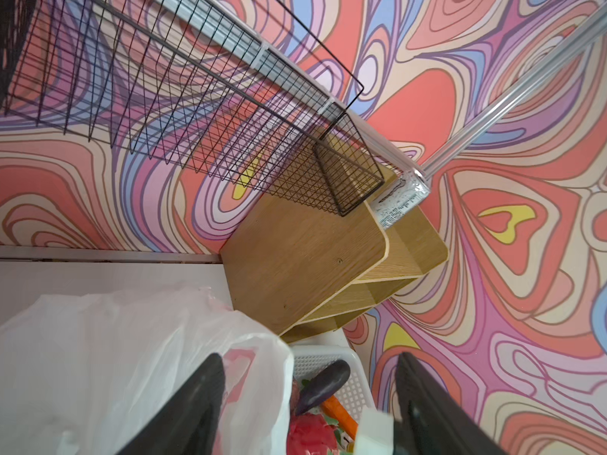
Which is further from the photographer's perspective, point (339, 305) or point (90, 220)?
point (339, 305)

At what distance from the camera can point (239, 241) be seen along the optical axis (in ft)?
2.039

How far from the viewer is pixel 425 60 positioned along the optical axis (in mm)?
476

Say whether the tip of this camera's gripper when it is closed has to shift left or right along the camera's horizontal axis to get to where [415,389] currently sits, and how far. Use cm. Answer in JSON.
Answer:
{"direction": "right", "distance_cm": 3.3}

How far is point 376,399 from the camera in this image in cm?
77.1

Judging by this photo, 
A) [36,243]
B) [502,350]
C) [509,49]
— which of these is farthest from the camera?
[502,350]

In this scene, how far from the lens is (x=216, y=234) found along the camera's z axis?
0.633 meters

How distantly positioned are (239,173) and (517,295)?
66.4 centimetres

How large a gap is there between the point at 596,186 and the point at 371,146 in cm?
45.7

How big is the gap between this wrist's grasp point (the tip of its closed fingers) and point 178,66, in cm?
39.0

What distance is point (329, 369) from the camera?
59.1cm

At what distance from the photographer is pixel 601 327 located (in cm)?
47.4

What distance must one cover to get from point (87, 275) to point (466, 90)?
853 millimetres

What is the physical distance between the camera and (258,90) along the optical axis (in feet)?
1.336

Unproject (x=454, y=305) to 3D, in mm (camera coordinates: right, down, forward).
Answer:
(392, 189, 653)

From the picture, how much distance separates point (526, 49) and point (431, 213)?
39.2 cm

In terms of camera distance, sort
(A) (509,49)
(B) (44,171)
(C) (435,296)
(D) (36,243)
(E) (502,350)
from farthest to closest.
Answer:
(C) (435,296) → (E) (502,350) → (A) (509,49) → (D) (36,243) → (B) (44,171)

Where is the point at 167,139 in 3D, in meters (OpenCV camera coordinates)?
(-0.218, -0.132, 0.413)

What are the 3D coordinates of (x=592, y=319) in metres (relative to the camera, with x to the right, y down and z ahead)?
(0.563, 0.167, 0.482)

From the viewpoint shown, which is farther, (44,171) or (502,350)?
(502,350)

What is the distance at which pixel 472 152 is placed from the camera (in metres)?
0.666

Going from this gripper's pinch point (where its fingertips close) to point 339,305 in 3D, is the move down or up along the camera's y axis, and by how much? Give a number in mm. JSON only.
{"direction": "down", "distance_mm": 118}

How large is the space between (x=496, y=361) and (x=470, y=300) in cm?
13.0

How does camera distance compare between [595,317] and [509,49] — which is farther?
[509,49]

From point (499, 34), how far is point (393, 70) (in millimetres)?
230

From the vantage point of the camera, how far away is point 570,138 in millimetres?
532

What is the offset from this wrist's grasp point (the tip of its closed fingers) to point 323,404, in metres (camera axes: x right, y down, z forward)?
(0.044, 0.322, 0.481)
